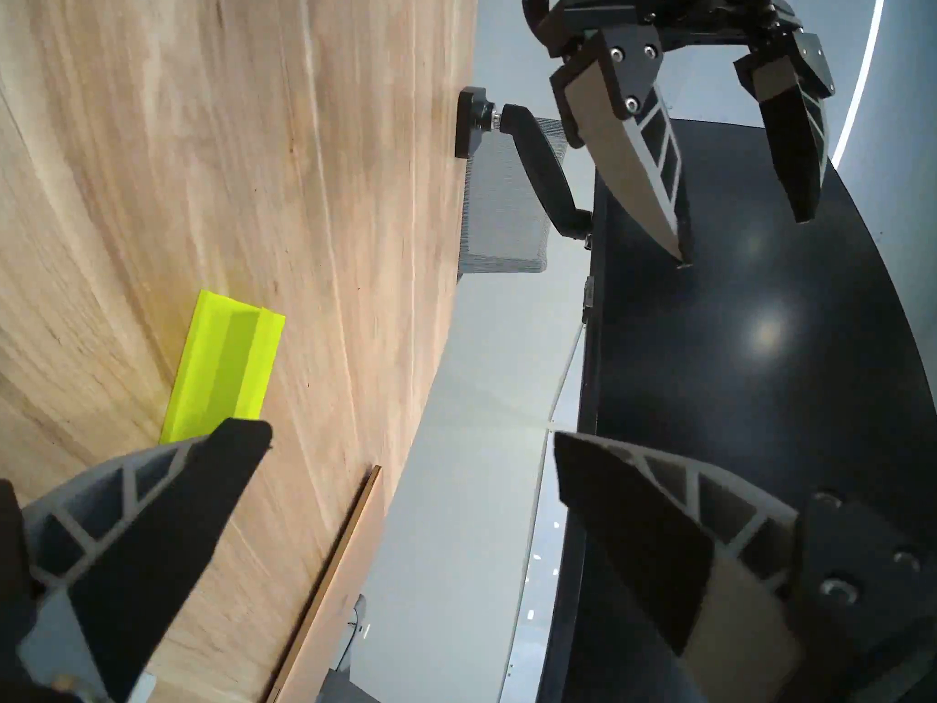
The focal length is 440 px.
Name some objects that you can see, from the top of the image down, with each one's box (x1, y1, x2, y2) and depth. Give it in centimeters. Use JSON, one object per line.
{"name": "gray mesh chair", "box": [458, 118, 567, 279], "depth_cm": 126.8}
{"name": "yellow-green plastic block", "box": [160, 290, 285, 443], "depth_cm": 21.3}

